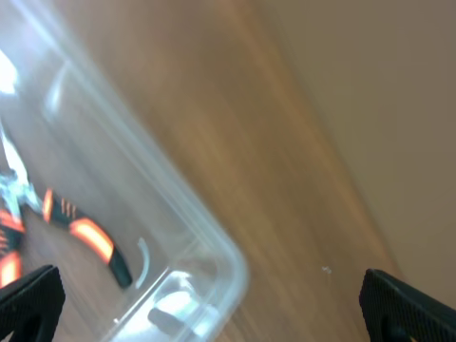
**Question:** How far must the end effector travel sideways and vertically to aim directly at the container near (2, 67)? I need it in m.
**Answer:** Left by 0.176 m, up by 0.043 m

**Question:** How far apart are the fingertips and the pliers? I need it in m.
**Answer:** 0.212 m

